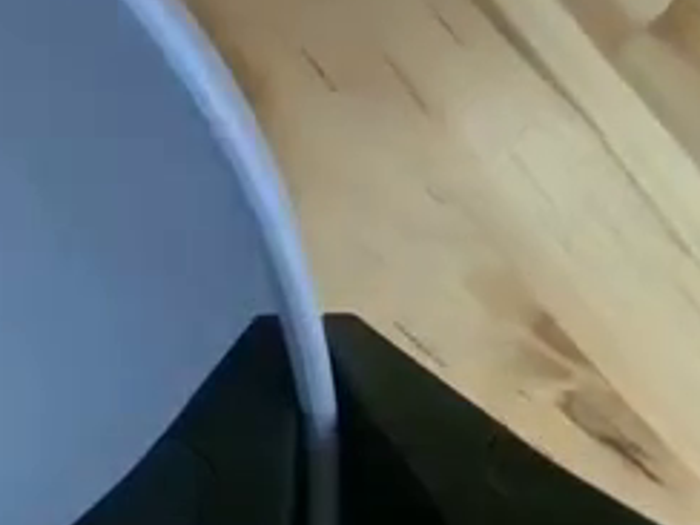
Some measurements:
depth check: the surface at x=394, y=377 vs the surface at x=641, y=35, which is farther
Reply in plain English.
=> Checking the surface at x=394, y=377 against the surface at x=641, y=35, the farther from the camera turns out to be the surface at x=641, y=35.
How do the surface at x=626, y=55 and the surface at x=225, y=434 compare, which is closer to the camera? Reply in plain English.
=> Out of the surface at x=626, y=55 and the surface at x=225, y=434, closest to the camera is the surface at x=225, y=434.
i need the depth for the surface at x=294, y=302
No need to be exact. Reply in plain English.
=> The surface at x=294, y=302 lies at roughly 9cm from the camera.
